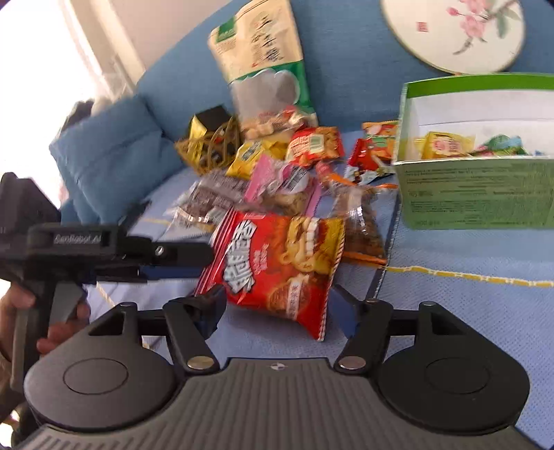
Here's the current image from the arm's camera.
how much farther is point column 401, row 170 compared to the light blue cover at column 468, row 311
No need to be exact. My estimate is 4 cm.
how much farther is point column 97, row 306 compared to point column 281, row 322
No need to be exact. My estimate is 12 cm.
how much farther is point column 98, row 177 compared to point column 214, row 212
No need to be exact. My estimate is 21 cm.
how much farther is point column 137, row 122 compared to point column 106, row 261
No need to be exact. My estimate is 47 cm.
